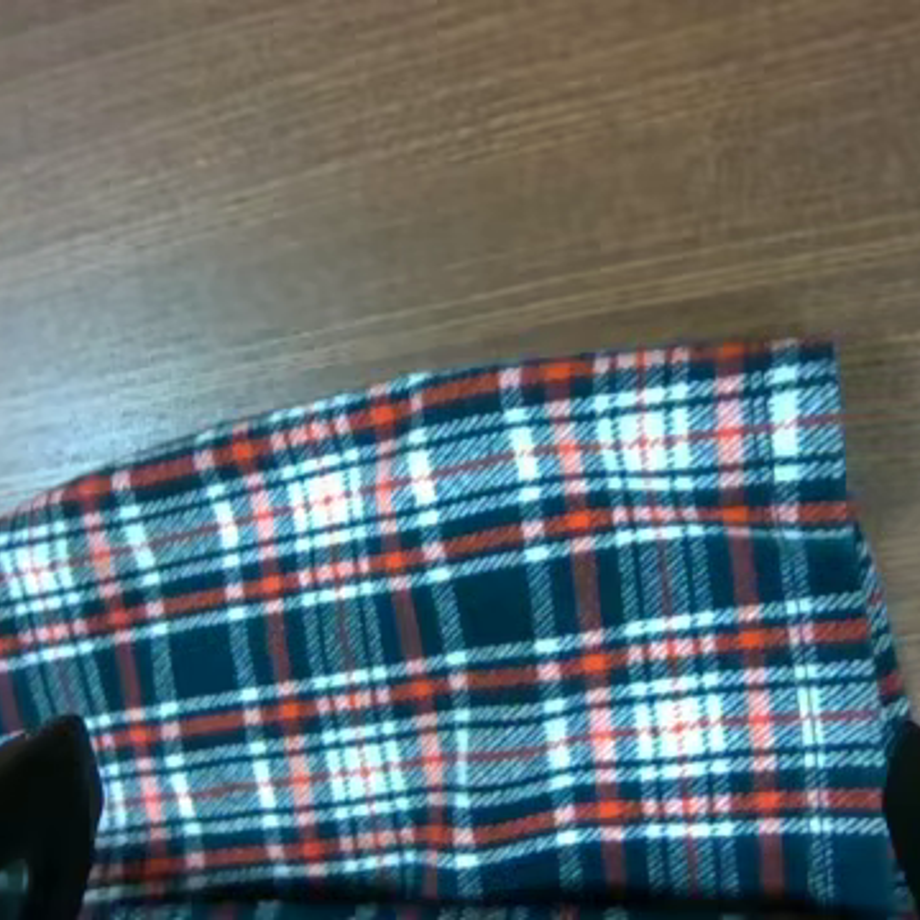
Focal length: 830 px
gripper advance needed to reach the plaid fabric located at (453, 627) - 11 centimetres
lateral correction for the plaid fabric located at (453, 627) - Left
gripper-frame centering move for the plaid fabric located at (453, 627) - 2 centimetres left and 6 centimetres down
